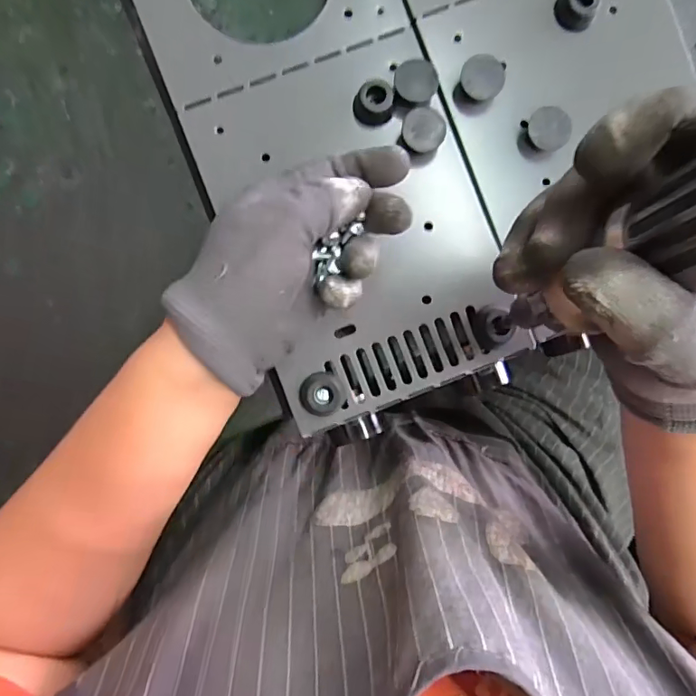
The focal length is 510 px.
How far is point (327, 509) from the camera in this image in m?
0.31

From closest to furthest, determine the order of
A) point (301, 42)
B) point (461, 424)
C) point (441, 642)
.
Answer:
point (441, 642) < point (301, 42) < point (461, 424)

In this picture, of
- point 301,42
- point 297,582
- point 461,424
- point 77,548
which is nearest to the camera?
point 77,548

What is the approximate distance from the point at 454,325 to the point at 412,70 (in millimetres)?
149

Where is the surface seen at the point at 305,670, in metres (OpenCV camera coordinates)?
(-0.017, 0.130, 0.204)

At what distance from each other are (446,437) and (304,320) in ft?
0.70

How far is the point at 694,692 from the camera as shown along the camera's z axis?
211 millimetres

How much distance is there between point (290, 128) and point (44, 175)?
6.02 inches

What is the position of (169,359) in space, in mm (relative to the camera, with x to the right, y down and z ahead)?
(-80, 5, 226)

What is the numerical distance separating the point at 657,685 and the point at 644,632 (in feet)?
0.09

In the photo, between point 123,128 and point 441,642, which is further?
point 123,128

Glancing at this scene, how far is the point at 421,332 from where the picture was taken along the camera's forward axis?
0.30 m

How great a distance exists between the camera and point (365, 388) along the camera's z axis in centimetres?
29.9

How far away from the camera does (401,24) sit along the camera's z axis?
30.2cm

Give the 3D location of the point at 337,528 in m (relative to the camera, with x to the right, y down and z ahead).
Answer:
(-0.006, 0.104, 0.294)

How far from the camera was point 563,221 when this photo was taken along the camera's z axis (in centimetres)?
17.2

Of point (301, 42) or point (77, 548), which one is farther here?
point (301, 42)

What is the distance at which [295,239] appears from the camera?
0.740 ft

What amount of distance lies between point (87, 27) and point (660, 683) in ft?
1.50

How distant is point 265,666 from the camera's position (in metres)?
0.20

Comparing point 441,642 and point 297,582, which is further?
point 297,582

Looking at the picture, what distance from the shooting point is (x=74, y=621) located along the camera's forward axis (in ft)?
0.78

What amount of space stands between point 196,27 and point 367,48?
0.330ft
